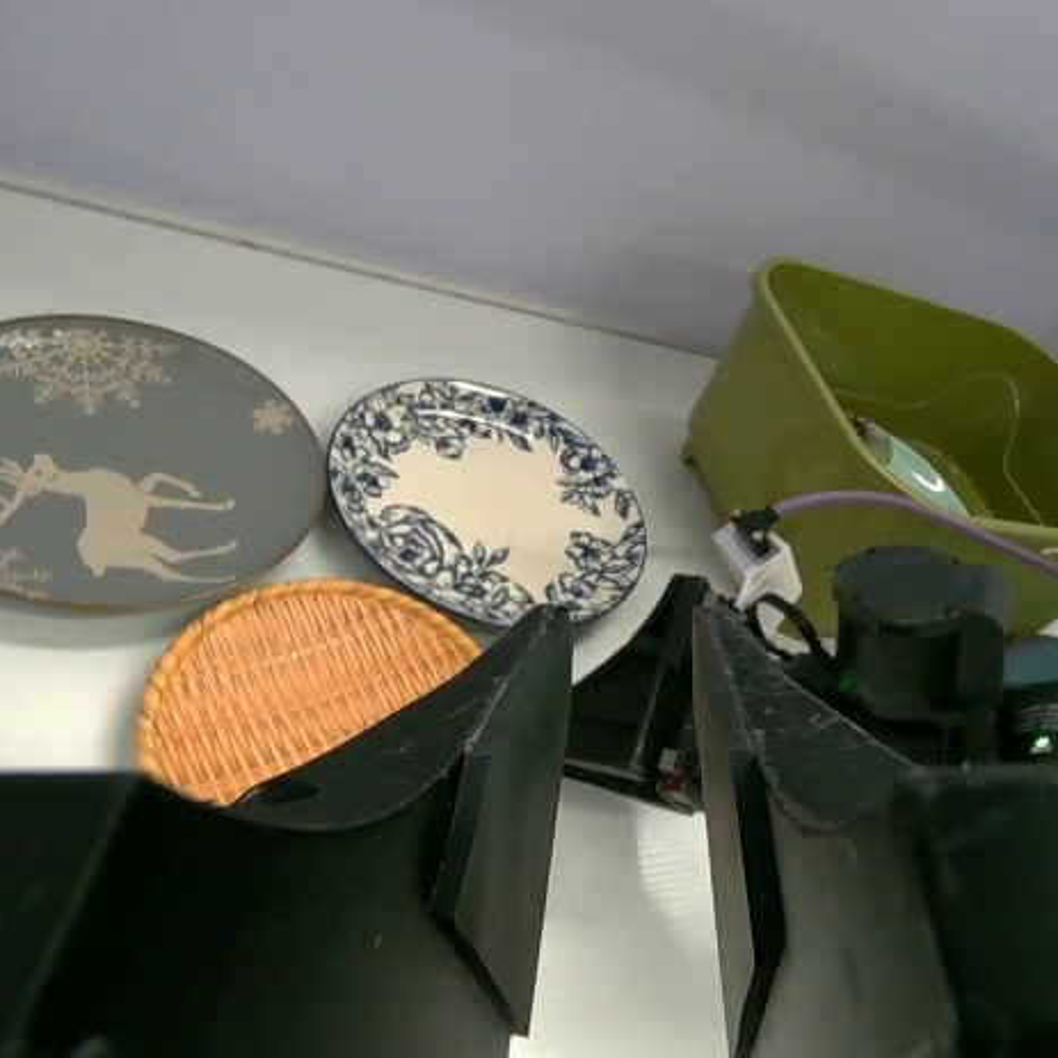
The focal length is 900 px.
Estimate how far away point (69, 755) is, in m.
0.382
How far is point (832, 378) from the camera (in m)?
0.808
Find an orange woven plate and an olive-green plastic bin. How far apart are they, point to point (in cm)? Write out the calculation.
Orange woven plate: at (286, 668), depth: about 44.2 cm
Olive-green plastic bin: at (830, 348), depth: about 77.7 cm
Gap across the image: about 40.1 cm
Depth gap = 77.7 - 44.2 = 33.5 cm
Distance = sqrt(gap across the image^2 + depth gap^2) = sqrt(40.1^2 + 33.5^2) = 52.3 cm
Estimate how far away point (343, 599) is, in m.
0.478
